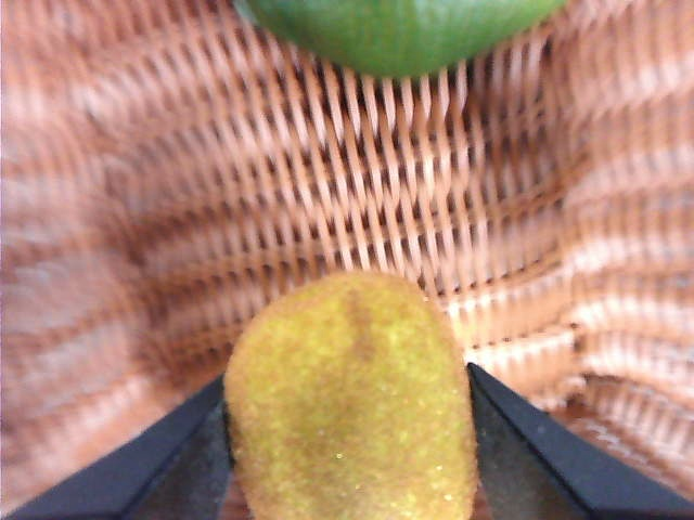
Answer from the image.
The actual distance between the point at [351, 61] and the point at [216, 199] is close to 6.4 cm.
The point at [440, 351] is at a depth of 9.4 cm.
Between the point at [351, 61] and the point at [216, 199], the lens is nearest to the point at [351, 61].
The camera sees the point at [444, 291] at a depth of 16.0 cm.
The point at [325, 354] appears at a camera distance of 8.9 cm.
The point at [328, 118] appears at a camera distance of 14.8 cm.
